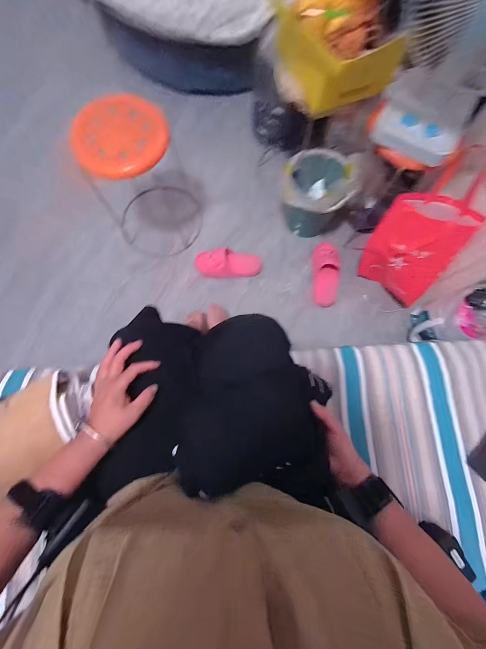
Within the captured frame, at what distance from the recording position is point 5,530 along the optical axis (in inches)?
10.91

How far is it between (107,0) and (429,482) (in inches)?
84.11

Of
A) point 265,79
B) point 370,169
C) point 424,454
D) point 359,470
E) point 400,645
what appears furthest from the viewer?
point 265,79

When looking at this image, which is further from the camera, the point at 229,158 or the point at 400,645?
the point at 229,158

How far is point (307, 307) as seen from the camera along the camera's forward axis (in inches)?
41.73

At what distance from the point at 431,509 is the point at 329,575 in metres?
0.43

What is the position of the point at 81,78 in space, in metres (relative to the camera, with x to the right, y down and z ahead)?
(-0.992, -1.512, 1.598)

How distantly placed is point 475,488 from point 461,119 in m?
1.01

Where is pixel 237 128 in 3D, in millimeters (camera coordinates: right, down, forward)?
(-25, -975, 1294)

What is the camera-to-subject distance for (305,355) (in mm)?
535

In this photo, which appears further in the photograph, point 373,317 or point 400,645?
point 373,317

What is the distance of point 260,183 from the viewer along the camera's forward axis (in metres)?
1.34

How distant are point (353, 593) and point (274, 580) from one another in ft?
0.17

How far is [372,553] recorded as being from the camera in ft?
0.68

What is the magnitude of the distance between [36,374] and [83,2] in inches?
81.95

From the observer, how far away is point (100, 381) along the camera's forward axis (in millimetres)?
406

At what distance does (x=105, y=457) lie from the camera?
0.37m

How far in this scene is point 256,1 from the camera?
1064 mm

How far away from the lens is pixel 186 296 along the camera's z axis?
1.05 meters

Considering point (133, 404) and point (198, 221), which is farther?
point (198, 221)

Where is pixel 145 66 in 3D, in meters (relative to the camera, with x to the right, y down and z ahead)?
(-0.493, -1.300, 1.314)

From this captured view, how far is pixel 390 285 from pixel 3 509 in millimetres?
1144

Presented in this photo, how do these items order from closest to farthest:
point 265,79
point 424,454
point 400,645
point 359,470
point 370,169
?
point 400,645
point 359,470
point 424,454
point 370,169
point 265,79
